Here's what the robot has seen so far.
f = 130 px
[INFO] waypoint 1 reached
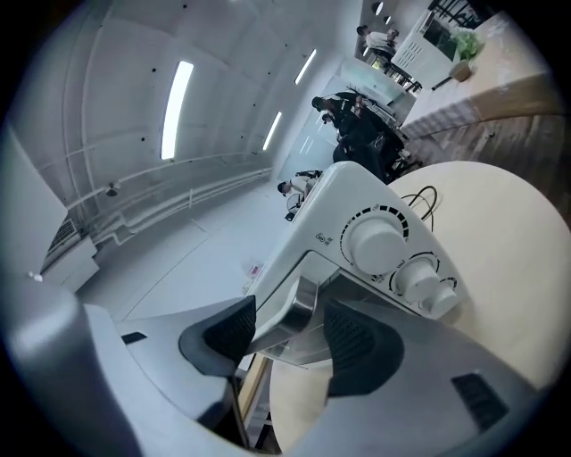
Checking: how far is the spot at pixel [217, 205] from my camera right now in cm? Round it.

334 centimeters

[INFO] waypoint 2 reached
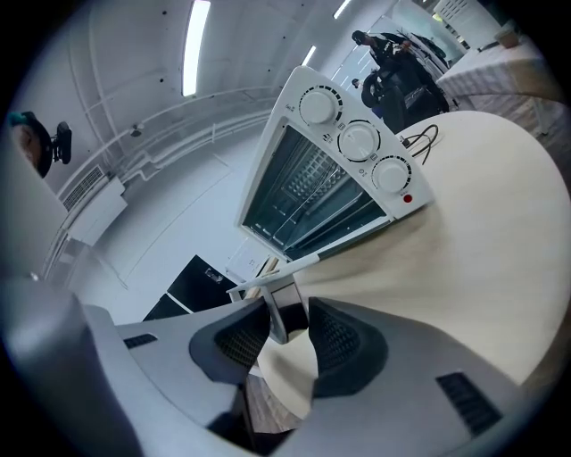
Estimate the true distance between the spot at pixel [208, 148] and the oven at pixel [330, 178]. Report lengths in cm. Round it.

339 centimeters

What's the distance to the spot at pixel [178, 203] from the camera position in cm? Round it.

196 centimeters

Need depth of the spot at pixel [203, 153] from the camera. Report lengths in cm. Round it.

250 centimeters

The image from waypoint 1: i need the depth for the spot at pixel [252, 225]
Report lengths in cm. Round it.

340 centimeters

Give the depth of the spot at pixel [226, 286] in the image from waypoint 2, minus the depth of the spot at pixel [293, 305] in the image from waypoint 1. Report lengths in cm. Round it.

88 centimeters

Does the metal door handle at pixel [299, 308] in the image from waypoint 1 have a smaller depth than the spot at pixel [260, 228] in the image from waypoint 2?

yep

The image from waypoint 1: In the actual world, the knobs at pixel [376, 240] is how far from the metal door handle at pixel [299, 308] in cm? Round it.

8 centimeters

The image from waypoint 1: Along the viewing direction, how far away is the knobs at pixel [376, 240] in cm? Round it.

8 centimeters

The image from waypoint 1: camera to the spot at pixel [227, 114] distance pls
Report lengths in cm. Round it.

298 centimeters

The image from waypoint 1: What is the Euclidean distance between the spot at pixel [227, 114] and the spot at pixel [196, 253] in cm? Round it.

381 centimeters

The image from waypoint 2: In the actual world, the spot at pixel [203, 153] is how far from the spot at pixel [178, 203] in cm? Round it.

134 centimeters

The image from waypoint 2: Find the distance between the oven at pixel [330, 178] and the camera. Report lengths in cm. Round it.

44 centimeters

